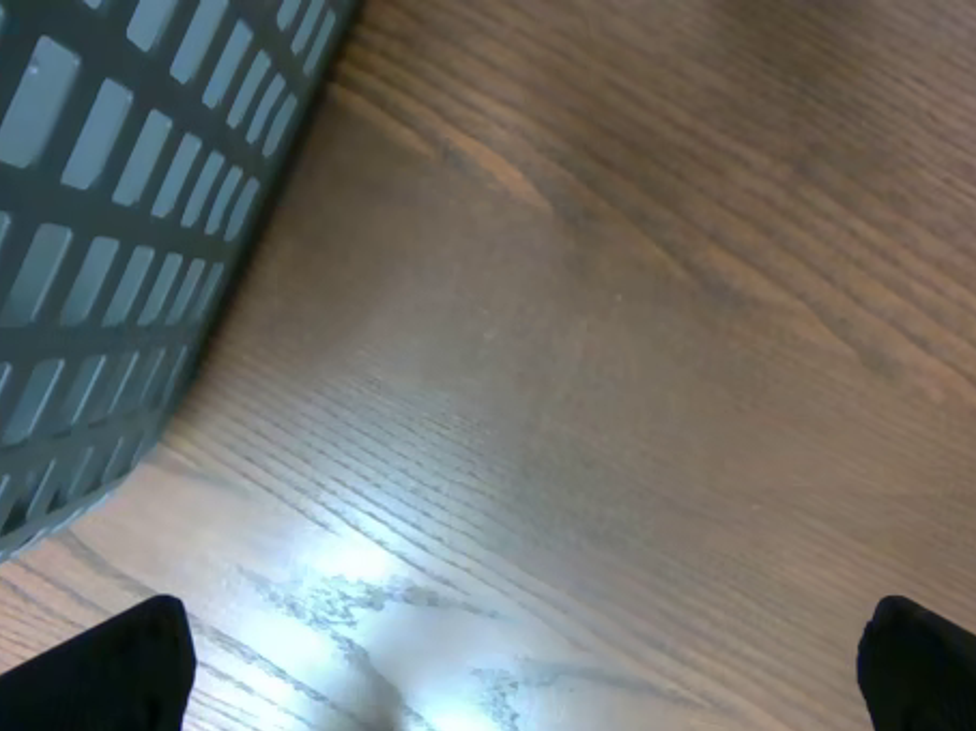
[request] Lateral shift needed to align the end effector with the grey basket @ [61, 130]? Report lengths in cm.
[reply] Probably 9.8 cm to the left.
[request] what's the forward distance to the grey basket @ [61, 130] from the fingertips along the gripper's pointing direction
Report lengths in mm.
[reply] Estimated 87 mm.
